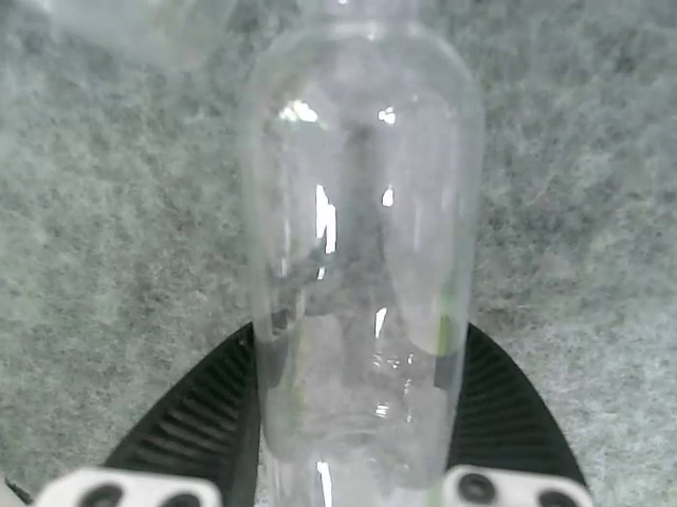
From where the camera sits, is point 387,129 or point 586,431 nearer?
point 387,129

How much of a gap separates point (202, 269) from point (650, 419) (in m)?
0.131

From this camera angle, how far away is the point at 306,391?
0.396ft

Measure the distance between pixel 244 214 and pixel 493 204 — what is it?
0.058m

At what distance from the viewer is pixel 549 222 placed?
0.112 metres

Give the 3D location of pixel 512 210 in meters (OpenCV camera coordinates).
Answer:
(0.038, -0.010, 0.111)

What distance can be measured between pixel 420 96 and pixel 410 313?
0.160ft

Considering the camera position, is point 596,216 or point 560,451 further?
point 596,216

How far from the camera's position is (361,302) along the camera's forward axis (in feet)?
0.364

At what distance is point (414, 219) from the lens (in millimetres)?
103

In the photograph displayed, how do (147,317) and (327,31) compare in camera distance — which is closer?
(327,31)

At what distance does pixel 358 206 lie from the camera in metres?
0.101

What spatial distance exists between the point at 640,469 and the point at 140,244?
15.8 cm

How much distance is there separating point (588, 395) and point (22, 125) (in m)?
0.158

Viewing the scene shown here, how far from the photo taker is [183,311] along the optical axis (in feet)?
0.417

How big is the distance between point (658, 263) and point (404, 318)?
0.063m

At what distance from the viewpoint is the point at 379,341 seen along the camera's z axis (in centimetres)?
11.5

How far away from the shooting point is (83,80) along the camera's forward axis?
10.3cm

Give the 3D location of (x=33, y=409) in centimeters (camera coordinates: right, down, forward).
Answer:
(-9.5, 4.7, 14.5)

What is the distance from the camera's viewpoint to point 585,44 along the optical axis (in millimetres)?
96

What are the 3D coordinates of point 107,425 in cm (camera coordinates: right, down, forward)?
(-7.3, 5.2, 14.6)
